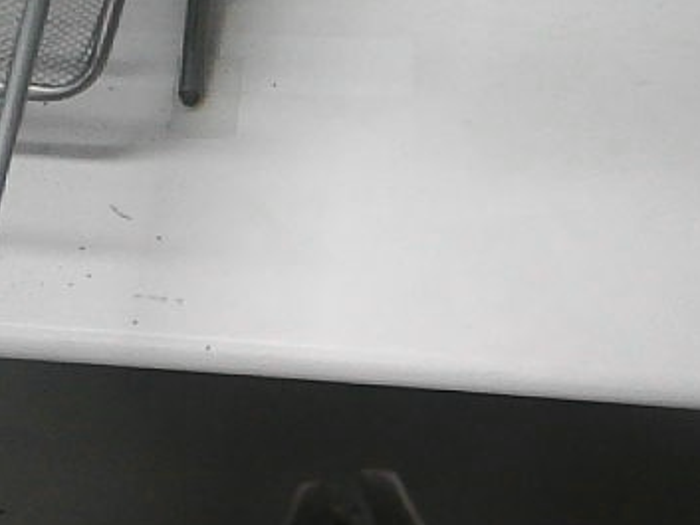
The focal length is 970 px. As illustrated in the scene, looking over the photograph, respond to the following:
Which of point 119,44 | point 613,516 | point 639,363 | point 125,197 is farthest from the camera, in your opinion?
point 613,516

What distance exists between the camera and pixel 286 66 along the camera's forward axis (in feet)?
1.427

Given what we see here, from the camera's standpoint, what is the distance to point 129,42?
44.3 cm

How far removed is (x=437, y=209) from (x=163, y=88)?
13.4 cm

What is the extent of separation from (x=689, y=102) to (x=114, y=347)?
0.261 m

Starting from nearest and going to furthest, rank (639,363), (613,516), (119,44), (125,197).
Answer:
(639,363) < (125,197) < (119,44) < (613,516)

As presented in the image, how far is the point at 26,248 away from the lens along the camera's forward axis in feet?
1.335

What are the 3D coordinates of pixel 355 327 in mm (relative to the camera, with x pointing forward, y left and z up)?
(388, -2, -26)

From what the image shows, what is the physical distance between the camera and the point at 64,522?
1105 mm

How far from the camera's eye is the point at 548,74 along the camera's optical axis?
42.8cm

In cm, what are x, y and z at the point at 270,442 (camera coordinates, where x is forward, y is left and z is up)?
(112.9, 9.2, -21.0)

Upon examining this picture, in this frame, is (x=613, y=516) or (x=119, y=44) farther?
(x=613, y=516)

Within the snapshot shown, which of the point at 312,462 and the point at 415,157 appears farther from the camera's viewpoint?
the point at 312,462

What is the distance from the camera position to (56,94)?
38.0cm

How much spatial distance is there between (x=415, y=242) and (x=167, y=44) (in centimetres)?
14.7

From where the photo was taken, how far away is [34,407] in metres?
1.156

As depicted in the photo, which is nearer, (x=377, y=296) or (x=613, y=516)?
(x=377, y=296)

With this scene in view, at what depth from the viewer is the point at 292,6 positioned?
44.7cm

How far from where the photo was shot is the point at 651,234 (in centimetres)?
39.7

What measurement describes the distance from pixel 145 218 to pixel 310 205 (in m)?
0.069

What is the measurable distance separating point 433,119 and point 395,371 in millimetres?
113

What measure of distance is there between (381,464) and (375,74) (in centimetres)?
75.7

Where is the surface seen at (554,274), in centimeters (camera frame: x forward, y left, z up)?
(39.2, -8.2, -0.5)
